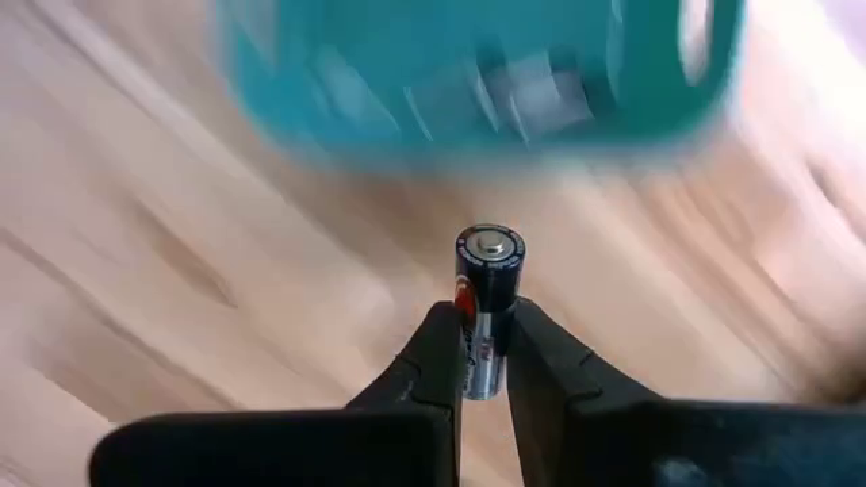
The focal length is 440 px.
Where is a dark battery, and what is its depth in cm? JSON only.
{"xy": [489, 292], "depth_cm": 9.0}
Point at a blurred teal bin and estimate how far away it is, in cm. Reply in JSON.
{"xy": [472, 68], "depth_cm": 18.2}
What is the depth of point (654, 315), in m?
0.213
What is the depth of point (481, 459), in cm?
21.7
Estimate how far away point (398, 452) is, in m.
0.035
